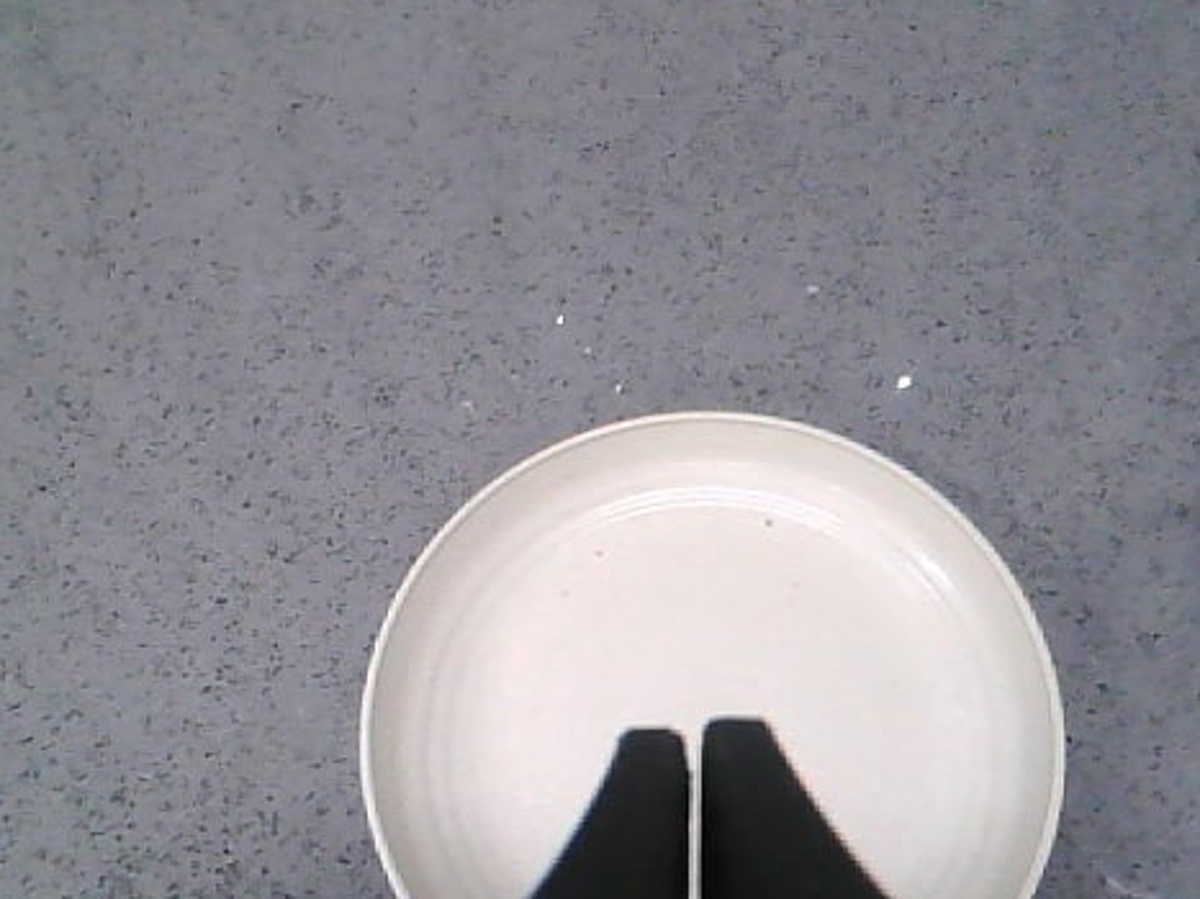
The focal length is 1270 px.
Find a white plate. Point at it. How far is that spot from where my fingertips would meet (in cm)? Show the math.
Where the fingertips would meet: pixel (683, 807), depth ≈ 12.0 cm
White plate: pixel (674, 571), depth ≈ 40.0 cm
Forward = object depth - fingertip depth = 40.0 - 12.0 = 28.0 cm
Right of the fingertips ≈ -0.2 cm
Down from the fingertips ≈ -0.4 cm
Total distance = sqrt(forward^2 + right^2 + down^2) = sqrt(28.0^2 + (-0.2)^2 + (-0.4)^2) = 28.0 cm
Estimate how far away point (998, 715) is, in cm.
36.7
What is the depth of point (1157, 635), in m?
0.399
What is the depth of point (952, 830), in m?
0.356
